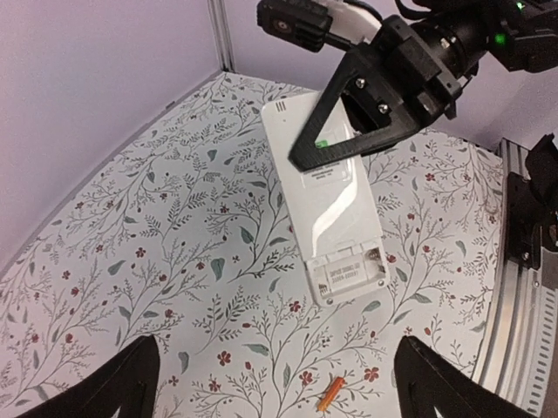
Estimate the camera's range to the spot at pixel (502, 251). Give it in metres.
Depth: 0.358 m.
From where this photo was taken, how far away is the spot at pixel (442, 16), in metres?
It's about 0.174 m away.
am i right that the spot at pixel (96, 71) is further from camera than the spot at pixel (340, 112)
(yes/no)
yes
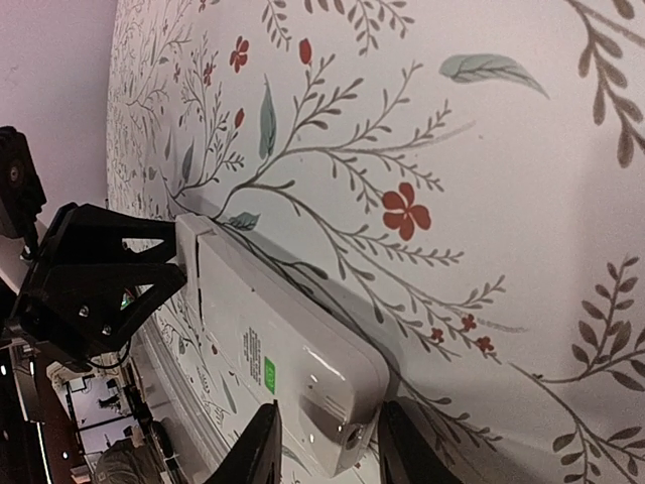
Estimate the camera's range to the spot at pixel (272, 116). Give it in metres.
Depth: 0.119 m.
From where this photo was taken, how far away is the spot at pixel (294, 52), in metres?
It's about 0.105 m away.
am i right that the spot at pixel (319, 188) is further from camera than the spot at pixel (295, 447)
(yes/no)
no
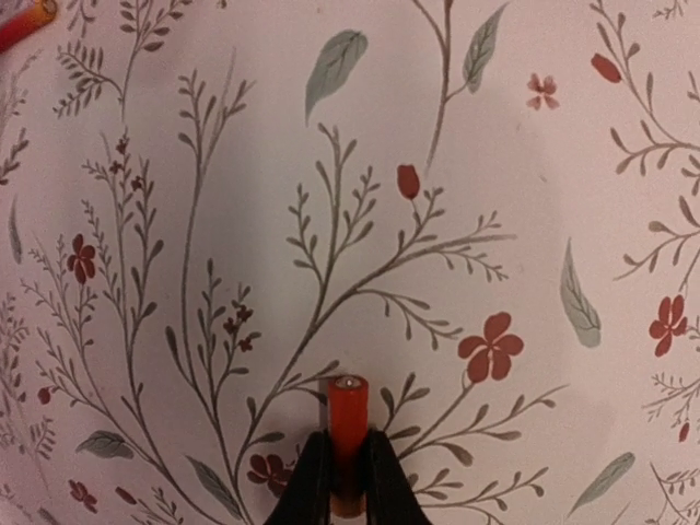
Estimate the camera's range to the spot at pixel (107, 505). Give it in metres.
Depth: 0.107 m.
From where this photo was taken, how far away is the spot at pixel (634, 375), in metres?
It's about 0.087 m away.
